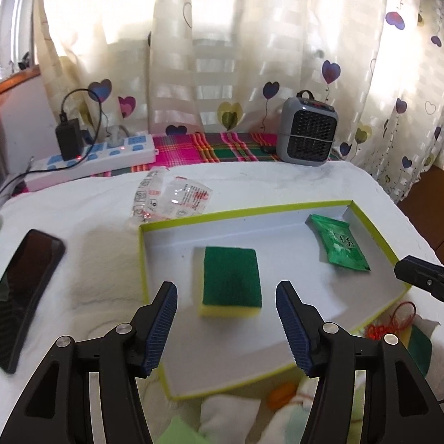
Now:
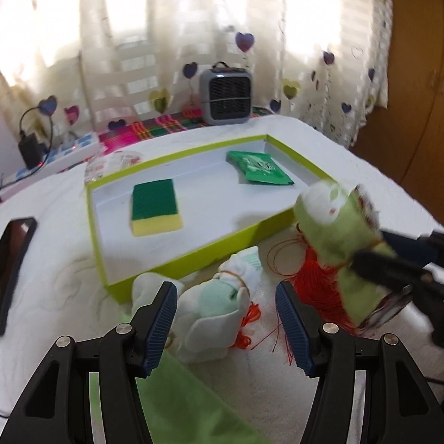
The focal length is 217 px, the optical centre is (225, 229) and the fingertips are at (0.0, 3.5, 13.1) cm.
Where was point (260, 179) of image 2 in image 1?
[343, 262]
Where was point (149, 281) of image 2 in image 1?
[228, 407]
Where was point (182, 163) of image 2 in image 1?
[261, 219]
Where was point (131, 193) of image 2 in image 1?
[198, 253]
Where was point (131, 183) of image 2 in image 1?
[198, 234]
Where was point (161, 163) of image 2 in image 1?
[237, 217]
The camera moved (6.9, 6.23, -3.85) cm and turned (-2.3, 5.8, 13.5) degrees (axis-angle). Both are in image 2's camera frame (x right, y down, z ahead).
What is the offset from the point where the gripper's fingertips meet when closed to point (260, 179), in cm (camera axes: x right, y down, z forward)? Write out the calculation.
In image 1: (343, 262)
Lens distortion: too large to triangulate
Estimated depth ≈ 26.9 cm
Right of the camera ≈ 4.5 cm
Down from the camera ≈ -6.3 cm
From the fingertips = (right, down, depth) − fingertips = (4.5, -6.3, 26.9) − (0.0, 3.5, 13.1) = (4.5, -9.8, 13.8) cm
Between the fingers? no
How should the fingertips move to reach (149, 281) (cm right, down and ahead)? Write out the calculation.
In image 1: (228, 407)
Lens distortion: too large to triangulate
Estimated depth ≈ 13.9 cm
Right of the camera ≈ -5.2 cm
Down from the camera ≈ 3.5 cm
From the fingertips = (right, down, depth) − fingertips = (-5.2, 3.5, 13.9) − (0.0, 3.5, 13.1) = (-5.2, 0.0, 0.8) cm
Between the fingers? no
